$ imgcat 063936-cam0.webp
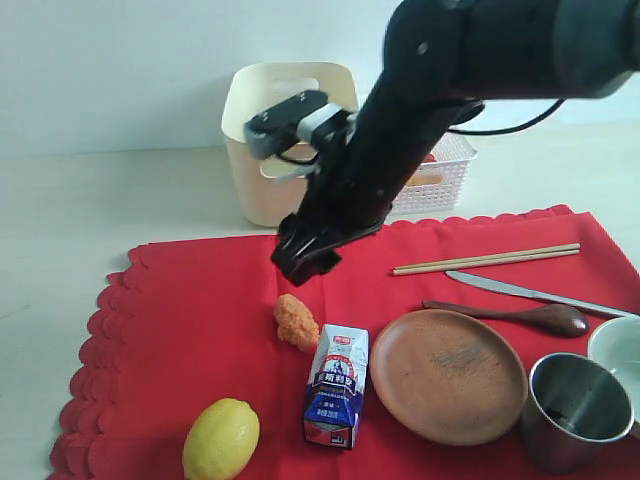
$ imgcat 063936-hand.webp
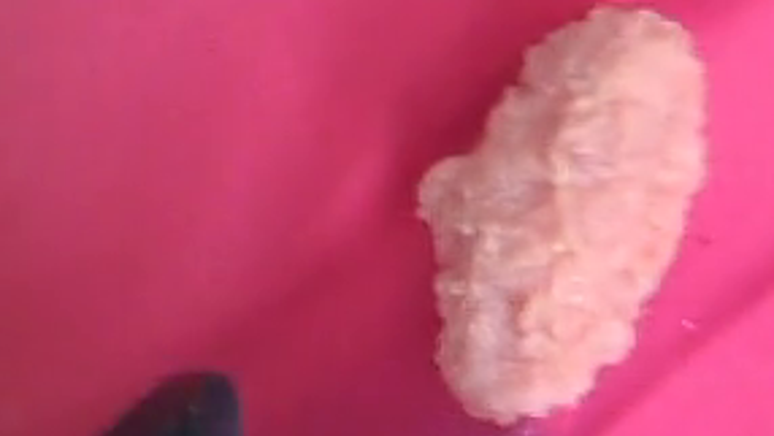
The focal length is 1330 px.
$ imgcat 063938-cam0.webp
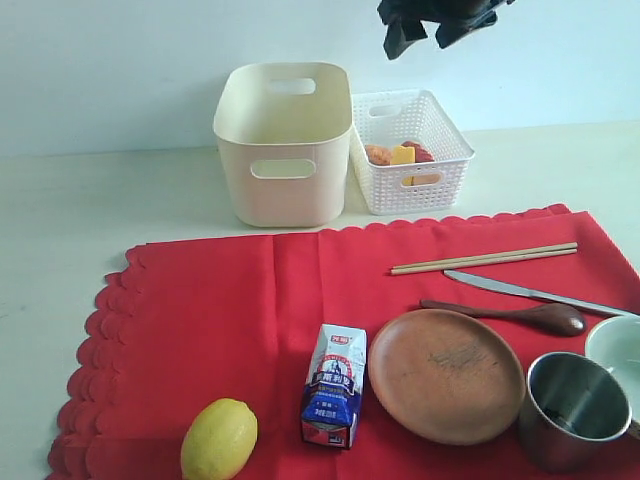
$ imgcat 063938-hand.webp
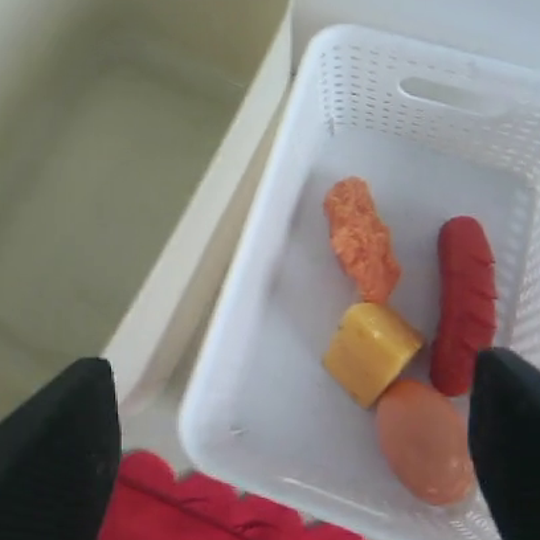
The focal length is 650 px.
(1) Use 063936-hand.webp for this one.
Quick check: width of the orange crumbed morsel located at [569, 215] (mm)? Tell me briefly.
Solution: About 42 mm, judging by the image.
